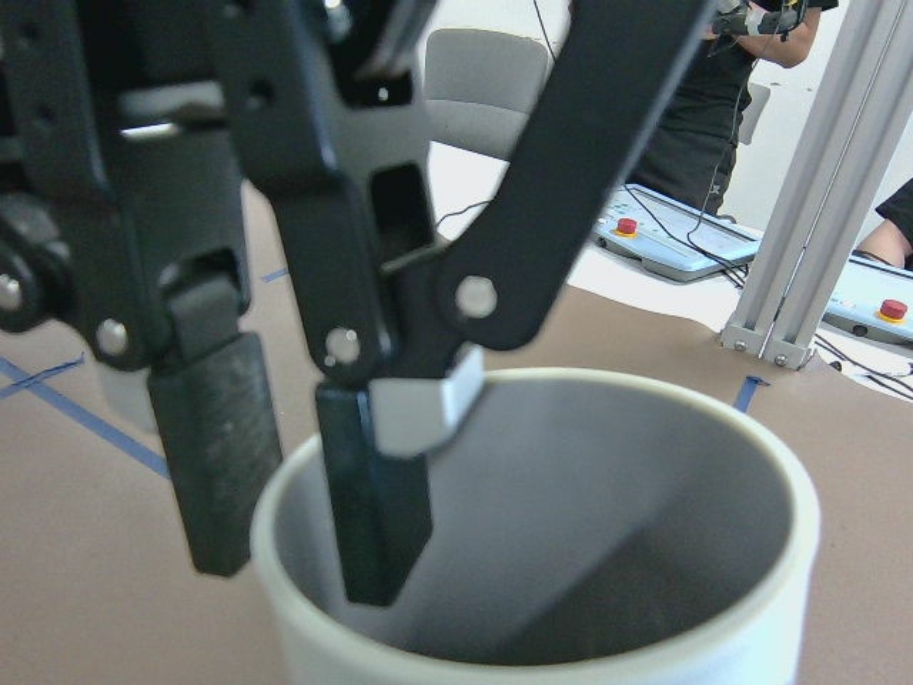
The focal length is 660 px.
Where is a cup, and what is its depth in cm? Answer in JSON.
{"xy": [625, 535], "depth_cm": 14.3}
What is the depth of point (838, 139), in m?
0.457
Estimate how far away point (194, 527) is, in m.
0.119
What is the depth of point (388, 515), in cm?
11.1
